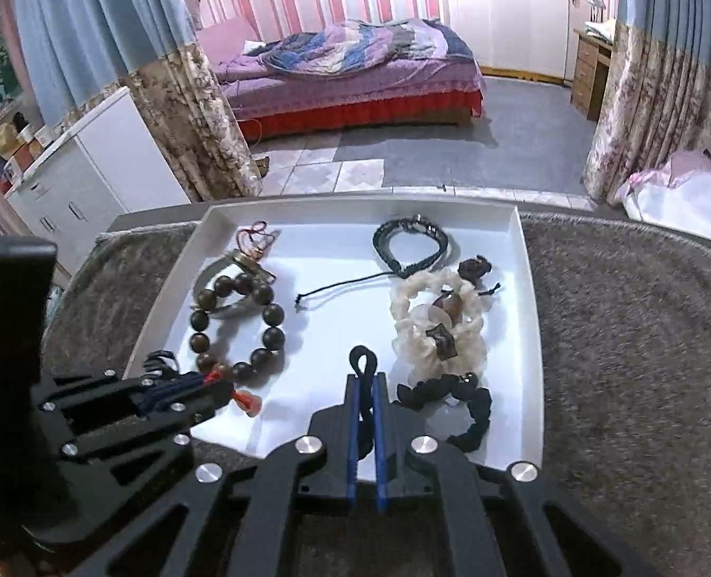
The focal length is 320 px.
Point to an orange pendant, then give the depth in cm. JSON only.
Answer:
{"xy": [250, 402], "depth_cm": 21.4}

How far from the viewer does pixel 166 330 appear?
0.287 meters

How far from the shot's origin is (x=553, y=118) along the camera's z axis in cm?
191.8

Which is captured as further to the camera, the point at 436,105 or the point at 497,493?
the point at 436,105

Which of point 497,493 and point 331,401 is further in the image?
point 331,401

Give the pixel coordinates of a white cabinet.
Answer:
(90,173)

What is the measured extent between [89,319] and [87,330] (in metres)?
0.020

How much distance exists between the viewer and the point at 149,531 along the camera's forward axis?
0.044 metres

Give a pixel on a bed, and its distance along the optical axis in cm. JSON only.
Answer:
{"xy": [353, 73], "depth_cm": 165.0}

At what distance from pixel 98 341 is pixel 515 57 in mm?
3703

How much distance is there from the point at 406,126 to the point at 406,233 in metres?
1.980

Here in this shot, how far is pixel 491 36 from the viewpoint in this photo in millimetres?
2256

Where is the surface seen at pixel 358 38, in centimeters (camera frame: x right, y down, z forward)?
(0.7, -186.2, 188.0)

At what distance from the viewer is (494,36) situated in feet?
7.354

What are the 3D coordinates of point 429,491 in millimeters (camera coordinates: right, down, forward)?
(18, 50, 67)

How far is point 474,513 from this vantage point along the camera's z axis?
2.05 inches

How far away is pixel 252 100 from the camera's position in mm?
1880

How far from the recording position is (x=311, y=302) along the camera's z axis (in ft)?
0.940

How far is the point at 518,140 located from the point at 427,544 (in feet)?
7.190

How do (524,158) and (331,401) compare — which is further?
(524,158)
